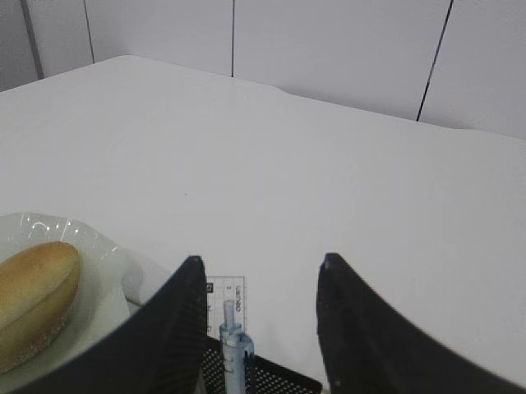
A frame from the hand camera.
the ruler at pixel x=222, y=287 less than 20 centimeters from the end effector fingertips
Yep.
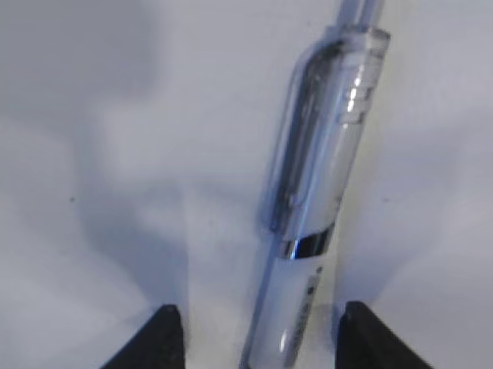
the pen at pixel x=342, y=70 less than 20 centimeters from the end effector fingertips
Yep.
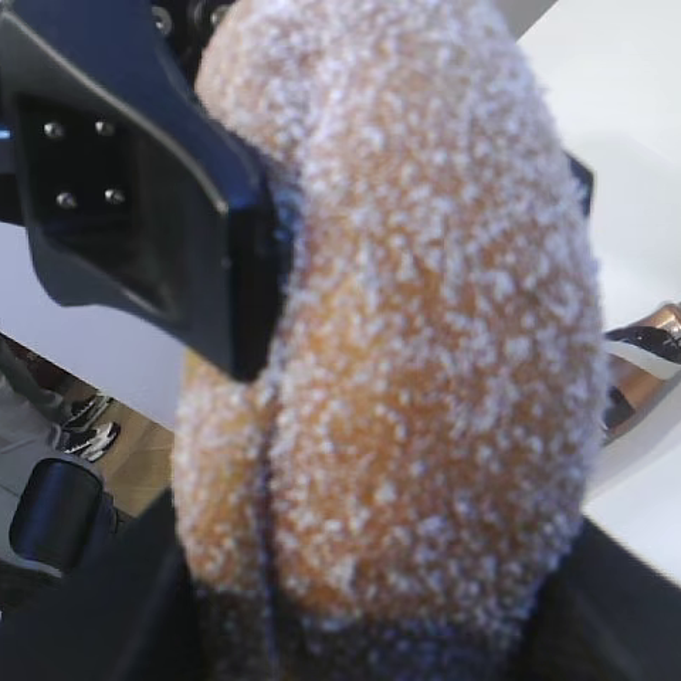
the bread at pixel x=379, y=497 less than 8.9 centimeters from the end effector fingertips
Yep.
